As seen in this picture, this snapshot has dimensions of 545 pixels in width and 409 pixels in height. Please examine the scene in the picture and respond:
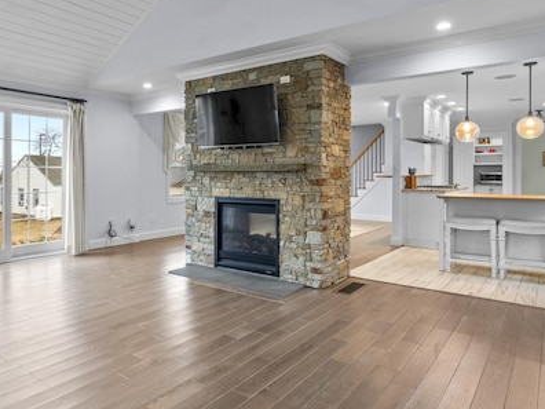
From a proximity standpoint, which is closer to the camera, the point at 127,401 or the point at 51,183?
the point at 127,401

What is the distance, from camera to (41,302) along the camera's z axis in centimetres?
396

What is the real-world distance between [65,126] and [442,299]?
5682mm

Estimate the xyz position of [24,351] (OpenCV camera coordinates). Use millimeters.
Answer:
(-1771, 1045, 2880)

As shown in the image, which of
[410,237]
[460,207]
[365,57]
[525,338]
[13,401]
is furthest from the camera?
[410,237]

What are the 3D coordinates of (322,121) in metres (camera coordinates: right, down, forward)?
(0.52, -0.89, 4.49)

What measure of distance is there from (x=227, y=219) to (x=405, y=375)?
10.2 ft

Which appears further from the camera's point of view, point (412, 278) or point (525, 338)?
point (412, 278)

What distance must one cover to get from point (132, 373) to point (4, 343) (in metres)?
1.17

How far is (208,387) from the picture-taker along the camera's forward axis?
98.3 inches

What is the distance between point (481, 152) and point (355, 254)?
22.7ft

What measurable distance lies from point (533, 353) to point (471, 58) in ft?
8.69

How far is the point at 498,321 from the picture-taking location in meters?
3.81

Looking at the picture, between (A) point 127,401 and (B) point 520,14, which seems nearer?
(A) point 127,401

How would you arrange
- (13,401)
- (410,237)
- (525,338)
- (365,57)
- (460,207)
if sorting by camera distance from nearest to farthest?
(13,401), (525,338), (365,57), (460,207), (410,237)

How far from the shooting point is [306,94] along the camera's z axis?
179 inches

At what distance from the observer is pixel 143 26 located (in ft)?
17.0

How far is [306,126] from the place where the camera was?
15.0ft

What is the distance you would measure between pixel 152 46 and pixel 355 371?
440 cm

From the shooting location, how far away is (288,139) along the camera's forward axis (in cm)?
471

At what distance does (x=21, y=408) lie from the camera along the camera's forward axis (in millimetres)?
2191

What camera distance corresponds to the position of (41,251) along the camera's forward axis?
615 cm

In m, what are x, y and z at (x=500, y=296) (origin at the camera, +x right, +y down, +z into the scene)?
(2.25, 0.90, 4.51)
